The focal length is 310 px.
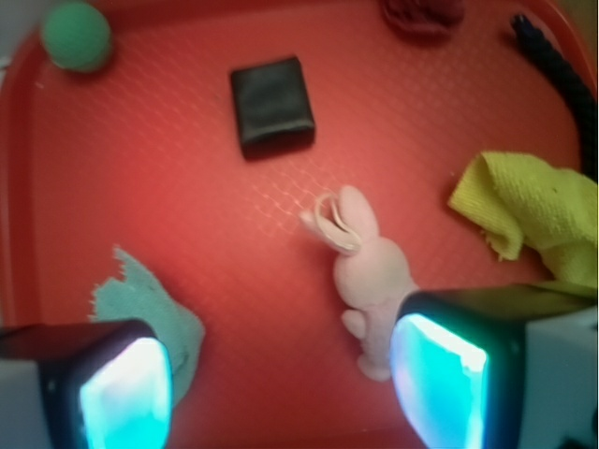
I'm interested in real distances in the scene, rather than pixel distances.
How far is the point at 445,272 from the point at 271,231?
10.2cm

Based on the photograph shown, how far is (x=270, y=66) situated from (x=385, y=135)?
0.077m

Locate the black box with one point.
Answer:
[272, 105]

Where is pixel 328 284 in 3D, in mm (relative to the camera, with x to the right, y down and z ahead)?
(25, 32, 176)

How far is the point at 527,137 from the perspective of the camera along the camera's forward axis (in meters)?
0.181

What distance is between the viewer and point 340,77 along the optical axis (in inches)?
7.33

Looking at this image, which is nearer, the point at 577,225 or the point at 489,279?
the point at 577,225

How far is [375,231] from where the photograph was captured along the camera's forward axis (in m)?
0.144

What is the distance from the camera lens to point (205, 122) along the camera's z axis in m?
0.187

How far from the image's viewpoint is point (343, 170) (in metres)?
0.181

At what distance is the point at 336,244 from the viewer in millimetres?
138

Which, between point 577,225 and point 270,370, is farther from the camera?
point 270,370

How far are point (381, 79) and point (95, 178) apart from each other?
18.6 centimetres

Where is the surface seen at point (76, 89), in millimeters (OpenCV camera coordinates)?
(-137, -92, 192)

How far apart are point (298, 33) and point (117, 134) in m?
0.130

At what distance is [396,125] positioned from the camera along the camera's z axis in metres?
0.183

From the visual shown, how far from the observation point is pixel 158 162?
18.6 centimetres
